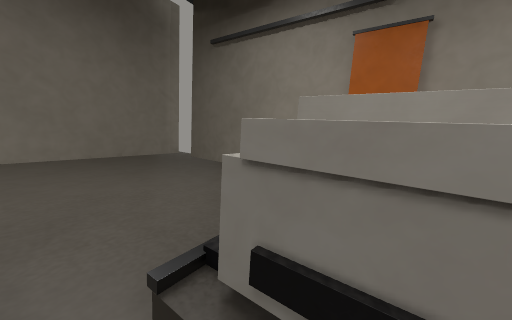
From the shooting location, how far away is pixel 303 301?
74.2 centimetres

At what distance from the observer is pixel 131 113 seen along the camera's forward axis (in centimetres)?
648.1

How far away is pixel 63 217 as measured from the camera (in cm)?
227.0

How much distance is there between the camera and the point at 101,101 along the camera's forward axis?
19.050 ft

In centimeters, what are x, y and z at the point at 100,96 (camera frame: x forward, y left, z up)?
(577.2, 431.9, 176.4)

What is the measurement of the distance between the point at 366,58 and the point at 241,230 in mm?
4303

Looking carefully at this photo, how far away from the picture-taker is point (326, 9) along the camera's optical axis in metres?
4.212

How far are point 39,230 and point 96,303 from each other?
4.458 feet

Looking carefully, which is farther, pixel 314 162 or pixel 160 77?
pixel 160 77

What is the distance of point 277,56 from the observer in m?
5.087

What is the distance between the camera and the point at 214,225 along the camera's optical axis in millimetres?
2298

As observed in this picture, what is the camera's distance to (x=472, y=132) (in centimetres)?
47.7

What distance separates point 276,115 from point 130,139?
469.1 cm

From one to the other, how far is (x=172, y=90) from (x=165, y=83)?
0.329 metres

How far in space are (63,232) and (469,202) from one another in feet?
9.286

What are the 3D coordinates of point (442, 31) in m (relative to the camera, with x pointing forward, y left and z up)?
(3.371, -3.025, 2.084)

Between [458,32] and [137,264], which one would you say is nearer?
[137,264]

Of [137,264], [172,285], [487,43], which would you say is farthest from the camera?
[487,43]

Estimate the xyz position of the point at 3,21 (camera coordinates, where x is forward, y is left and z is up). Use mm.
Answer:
(4265, 5182, 2842)

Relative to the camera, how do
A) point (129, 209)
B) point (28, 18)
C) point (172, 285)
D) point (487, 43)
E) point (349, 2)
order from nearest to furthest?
point (172, 285) < point (129, 209) < point (487, 43) < point (349, 2) < point (28, 18)

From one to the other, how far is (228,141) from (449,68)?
4.982 meters

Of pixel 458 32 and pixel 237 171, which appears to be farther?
pixel 458 32

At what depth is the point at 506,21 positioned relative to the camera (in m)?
2.981
